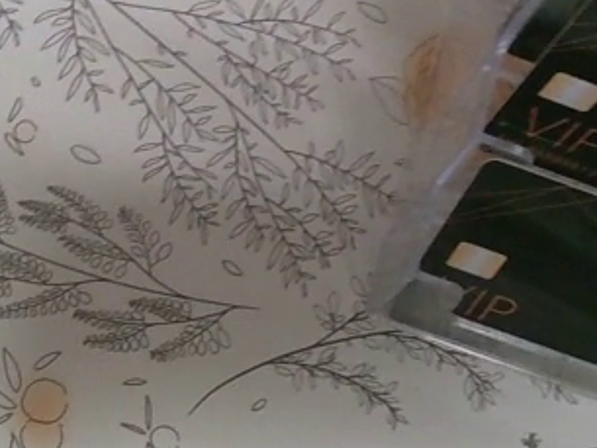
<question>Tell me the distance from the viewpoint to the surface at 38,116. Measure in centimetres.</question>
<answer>Roughly 19.2 cm.</answer>
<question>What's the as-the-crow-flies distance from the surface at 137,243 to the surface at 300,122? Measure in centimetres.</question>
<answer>Roughly 5.4 cm.</answer>
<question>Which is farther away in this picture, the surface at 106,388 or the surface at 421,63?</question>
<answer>The surface at 421,63.</answer>
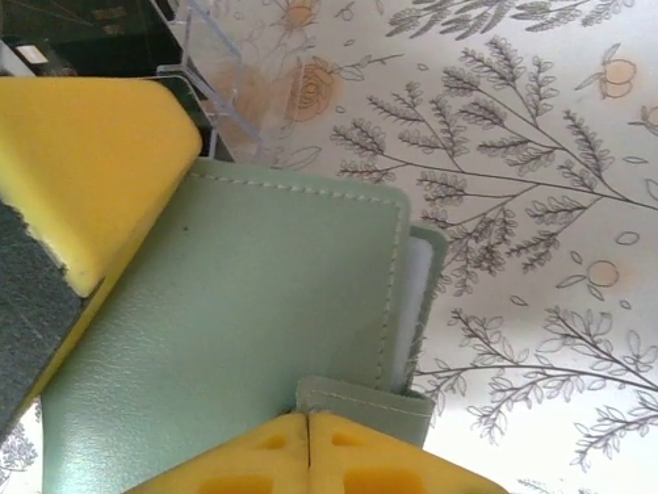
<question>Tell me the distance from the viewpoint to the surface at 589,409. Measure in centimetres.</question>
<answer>Roughly 17.1 cm.</answer>
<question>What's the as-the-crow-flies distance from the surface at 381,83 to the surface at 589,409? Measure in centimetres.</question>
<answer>Roughly 14.3 cm.</answer>
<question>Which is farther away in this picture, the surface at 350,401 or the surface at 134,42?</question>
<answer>The surface at 134,42.</answer>
